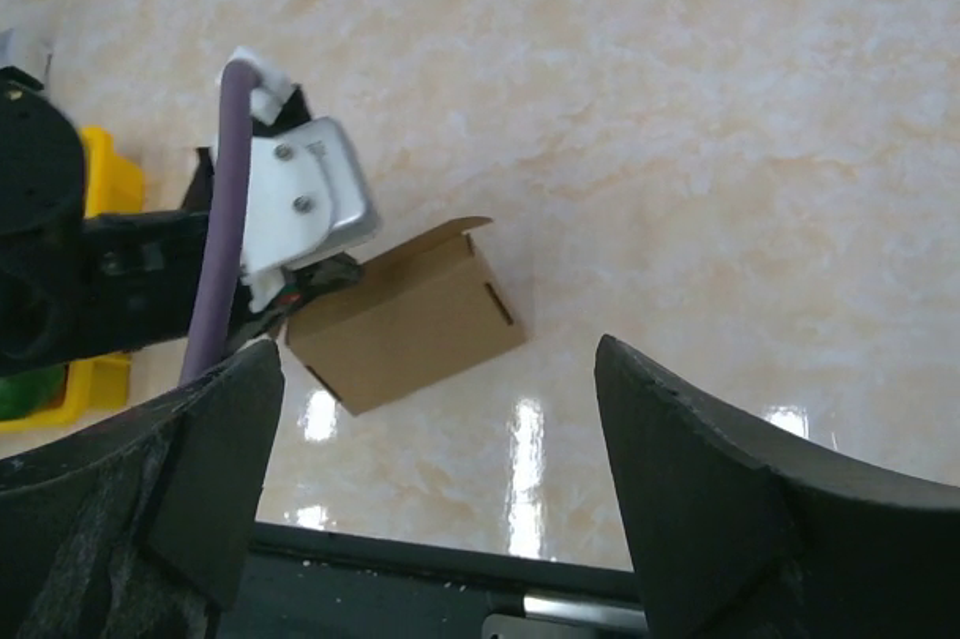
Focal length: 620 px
<question>From the camera's view, which way would the green fruit at 7,398 have to be slid to move it toward the gripper, left or right?</question>
<answer>Right.</answer>
<question>To move the green fruit at 7,398 toward the middle of the image, do I slide it right or left?</question>
<answer>Right.</answer>
